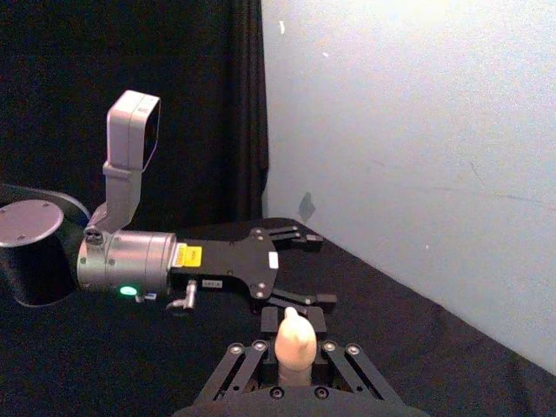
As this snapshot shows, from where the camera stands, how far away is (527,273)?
1.263ft

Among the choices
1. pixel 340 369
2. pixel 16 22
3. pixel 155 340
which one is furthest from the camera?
pixel 16 22

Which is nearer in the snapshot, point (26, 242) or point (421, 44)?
point (26, 242)

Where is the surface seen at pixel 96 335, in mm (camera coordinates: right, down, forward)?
(-216, 154, 410)

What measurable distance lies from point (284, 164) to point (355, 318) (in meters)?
0.494

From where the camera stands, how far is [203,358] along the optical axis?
1.253 ft

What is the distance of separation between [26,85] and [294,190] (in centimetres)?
62.0

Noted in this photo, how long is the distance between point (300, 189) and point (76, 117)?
53.2 centimetres

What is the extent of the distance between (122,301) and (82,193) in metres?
0.434

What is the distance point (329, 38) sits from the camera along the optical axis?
0.647 metres

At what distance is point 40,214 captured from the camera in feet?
0.935

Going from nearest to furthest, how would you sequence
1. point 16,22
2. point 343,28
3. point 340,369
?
point 340,369 < point 343,28 < point 16,22

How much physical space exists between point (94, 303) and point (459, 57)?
1.916ft

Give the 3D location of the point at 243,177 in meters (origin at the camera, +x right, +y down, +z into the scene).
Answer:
(-0.088, -0.085, 0.936)

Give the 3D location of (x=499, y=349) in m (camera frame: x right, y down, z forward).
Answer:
(0.264, 0.166, 0.399)

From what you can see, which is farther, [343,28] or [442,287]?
[343,28]

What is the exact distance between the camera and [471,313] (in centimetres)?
45.3

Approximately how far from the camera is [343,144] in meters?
0.649

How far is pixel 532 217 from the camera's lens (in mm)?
374

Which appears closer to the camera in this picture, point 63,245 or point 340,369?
point 340,369

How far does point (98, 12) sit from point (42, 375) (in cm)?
72.4

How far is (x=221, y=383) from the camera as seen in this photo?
0.112 metres

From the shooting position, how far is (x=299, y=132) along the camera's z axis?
30.90 inches
